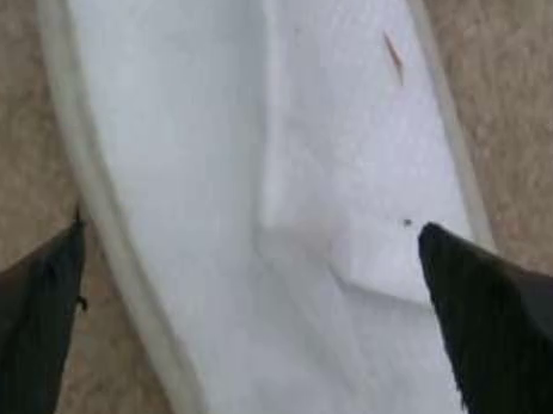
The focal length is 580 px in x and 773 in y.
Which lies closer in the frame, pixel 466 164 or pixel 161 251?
pixel 161 251

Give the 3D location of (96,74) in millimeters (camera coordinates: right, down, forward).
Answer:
(-54, -30, 172)

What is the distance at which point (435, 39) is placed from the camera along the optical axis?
210mm

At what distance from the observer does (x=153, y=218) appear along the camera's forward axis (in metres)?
0.168

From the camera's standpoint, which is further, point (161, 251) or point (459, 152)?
point (459, 152)

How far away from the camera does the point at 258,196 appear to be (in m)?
0.173

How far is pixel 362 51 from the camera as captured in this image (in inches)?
7.44

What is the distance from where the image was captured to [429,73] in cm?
20.3

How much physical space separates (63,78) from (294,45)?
0.227ft

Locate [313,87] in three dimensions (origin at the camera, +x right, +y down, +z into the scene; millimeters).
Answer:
(10, -26, 177)

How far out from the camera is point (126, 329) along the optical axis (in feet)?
0.538

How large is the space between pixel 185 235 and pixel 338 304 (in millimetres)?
48

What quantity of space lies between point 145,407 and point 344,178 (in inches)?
3.14

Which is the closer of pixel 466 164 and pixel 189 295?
pixel 189 295

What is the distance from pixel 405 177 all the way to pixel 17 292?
130 mm

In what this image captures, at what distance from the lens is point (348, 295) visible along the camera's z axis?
0.177 m

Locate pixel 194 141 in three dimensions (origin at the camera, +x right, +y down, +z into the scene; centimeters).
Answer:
(-2.5, -1.5, 17.3)

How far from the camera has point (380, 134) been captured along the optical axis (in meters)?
0.191

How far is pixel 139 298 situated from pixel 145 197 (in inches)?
0.89

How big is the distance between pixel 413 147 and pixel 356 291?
0.042 m

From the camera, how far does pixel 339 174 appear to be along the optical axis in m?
0.183
